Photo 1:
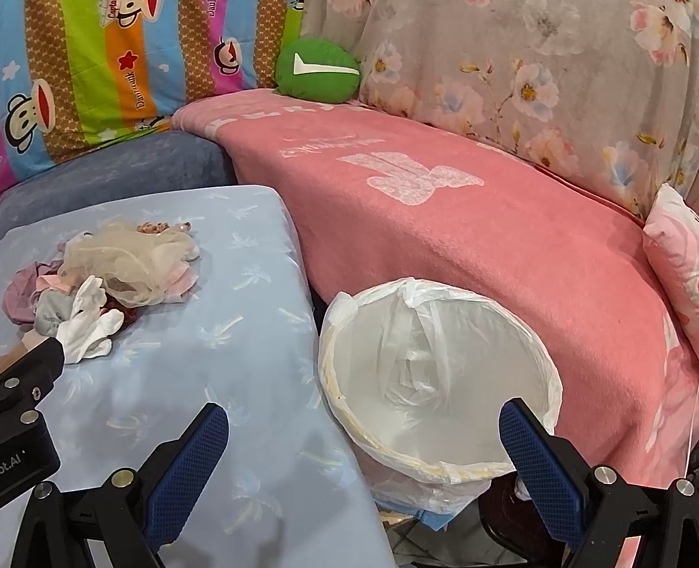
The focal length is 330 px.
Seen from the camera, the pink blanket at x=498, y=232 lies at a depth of 485 millimeters.
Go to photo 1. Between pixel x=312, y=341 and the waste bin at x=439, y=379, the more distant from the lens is the waste bin at x=439, y=379.
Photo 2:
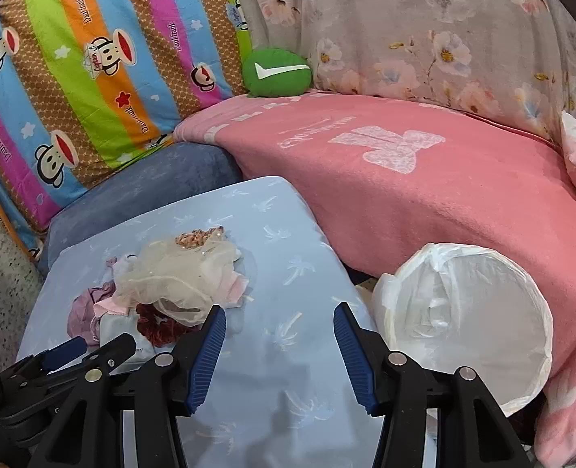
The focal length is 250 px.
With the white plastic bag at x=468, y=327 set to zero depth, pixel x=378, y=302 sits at -80 millimeters.
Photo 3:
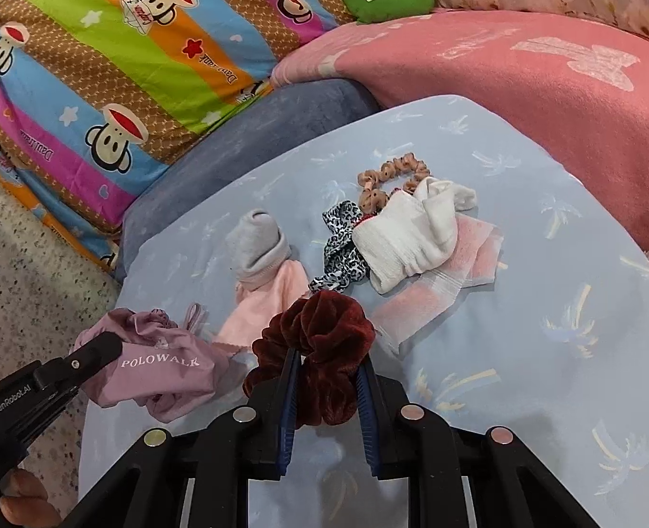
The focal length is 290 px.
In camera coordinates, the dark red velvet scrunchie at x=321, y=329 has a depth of 117 millimeters.
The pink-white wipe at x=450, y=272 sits 173 millimeters from the camera.
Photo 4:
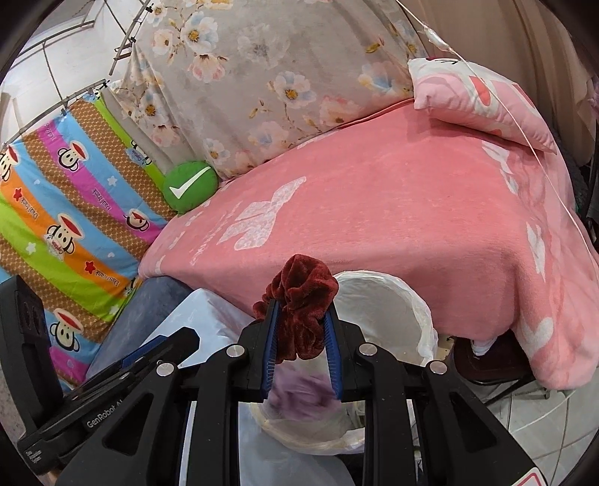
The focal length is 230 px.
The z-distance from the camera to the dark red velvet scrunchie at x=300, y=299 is 109 millimeters.
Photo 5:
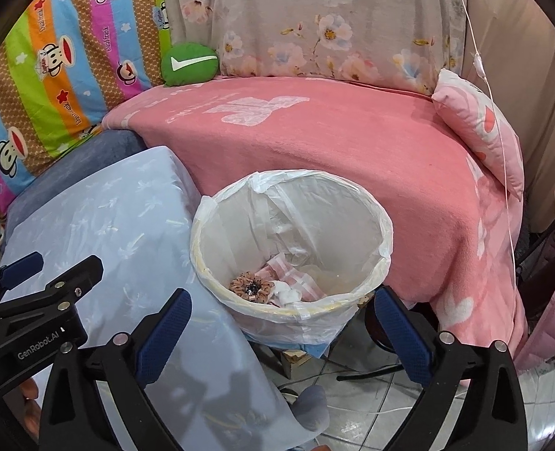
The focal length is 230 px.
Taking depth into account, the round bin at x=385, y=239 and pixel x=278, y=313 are 152 millimeters apart.
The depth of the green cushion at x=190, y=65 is 986 millimeters.
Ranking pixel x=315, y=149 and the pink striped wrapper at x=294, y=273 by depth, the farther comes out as the pink striped wrapper at x=294, y=273.
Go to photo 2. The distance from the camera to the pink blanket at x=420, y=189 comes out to 371 millimeters.
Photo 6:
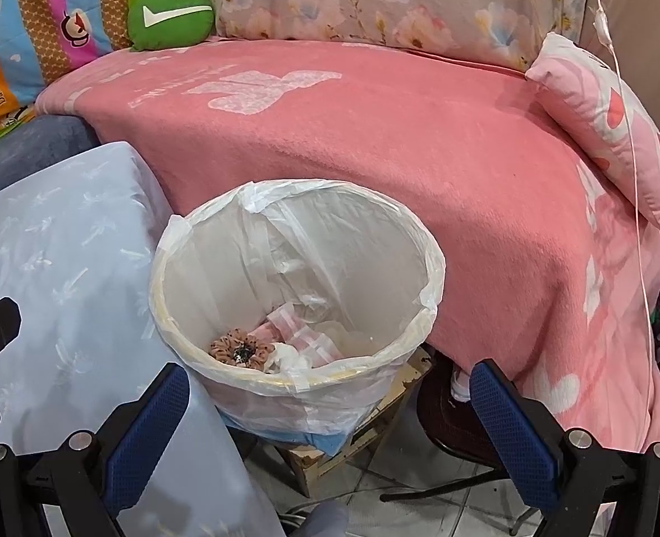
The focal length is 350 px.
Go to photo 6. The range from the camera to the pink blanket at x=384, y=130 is 429 millimeters.
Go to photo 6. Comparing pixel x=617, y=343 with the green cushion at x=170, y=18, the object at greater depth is the green cushion at x=170, y=18.
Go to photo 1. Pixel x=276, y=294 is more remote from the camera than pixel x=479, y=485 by 130 millimeters.
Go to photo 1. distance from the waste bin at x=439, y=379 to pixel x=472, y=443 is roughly 108 millimeters
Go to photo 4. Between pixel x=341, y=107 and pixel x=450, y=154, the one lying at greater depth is pixel x=341, y=107.
